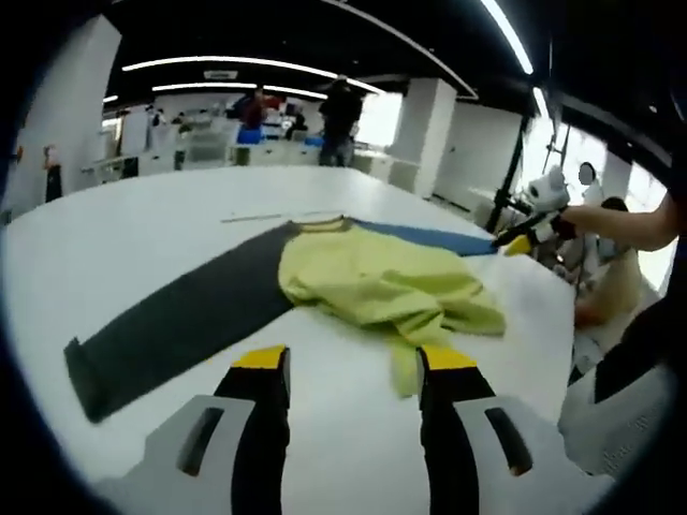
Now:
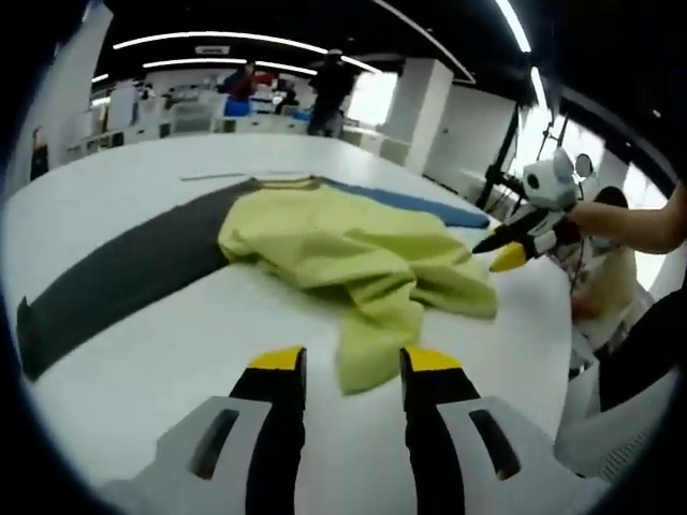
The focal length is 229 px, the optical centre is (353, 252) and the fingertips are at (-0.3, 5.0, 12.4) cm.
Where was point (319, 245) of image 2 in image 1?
[370, 292]
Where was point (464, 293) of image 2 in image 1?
[479, 318]
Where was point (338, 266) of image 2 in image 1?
[387, 307]
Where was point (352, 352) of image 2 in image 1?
[401, 371]
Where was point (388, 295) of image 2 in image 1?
[424, 325]
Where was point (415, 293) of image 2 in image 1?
[444, 322]
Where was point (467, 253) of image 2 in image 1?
[480, 286]
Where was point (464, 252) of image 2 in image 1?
[478, 286]
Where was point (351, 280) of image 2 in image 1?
[397, 317]
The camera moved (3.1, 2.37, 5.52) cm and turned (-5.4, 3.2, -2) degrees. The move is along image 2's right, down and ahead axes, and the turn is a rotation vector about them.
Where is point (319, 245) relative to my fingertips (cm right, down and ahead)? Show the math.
Match in image 1: (370, 292)
Lens distortion: small
Corrected for the turn = (370, 292) rotated by (5.4, -3.2, 2) degrees = (356, 270)
Shift in x = 356 - 319 = 37 px
Pixels from centre = 356 - 353 = 3 px
Depth = (focal length * move right - pixels from centre * move ahead) / shift = (229 * 3.1 - 3 * 5.52) / 37 = (709.9 - 16.56) / 37 = 693.34 / 37 = 18.7 cm
Right of the camera = (x - centre x) * depth / focal length = (319 - 353) * 18.7 / 229 = -2.8 cm
Down from the camera = (y - centre y) * depth / focal length = (245 - 252) * 18.7 / 229 = -0.6 cm
From the fingertips = (right, down, depth) - fingertips = (-2.8, -0.6, 18.7) - (-0.3, 5.0, 12.4) = (-2.5, -5.6, 6.3) cm
If I closed now, would that point be between the fingertips? no
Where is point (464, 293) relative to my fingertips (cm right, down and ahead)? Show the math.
Match in image 1: (479, 318)
Lens distortion: too large to triangulate
Depth ~ 19.7 cm
Right of the camera ~ 10.6 cm
Down from the camera ~ 3.9 cm
From the fingertips = (right, down, depth) - fingertips = (10.6, 3.9, 19.7) - (-0.3, 5.0, 12.4) = (10.9, -1.1, 7.3) cm
If I closed now, would that point be between the fingertips? no
